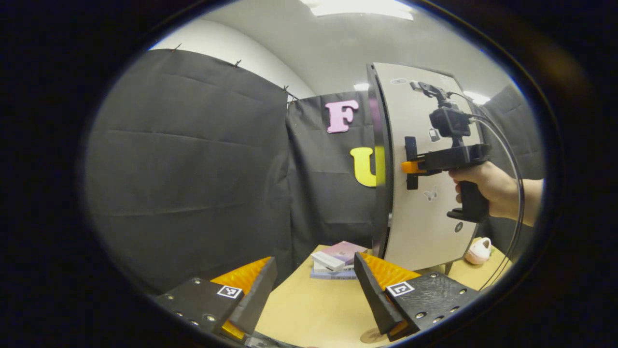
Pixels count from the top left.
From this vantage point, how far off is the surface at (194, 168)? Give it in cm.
63.8
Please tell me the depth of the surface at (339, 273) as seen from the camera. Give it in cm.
56.7
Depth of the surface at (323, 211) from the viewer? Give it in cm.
110.2
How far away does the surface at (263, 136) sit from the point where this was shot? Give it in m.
1.068
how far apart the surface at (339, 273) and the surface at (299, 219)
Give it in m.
0.645
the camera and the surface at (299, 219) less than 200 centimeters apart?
Yep
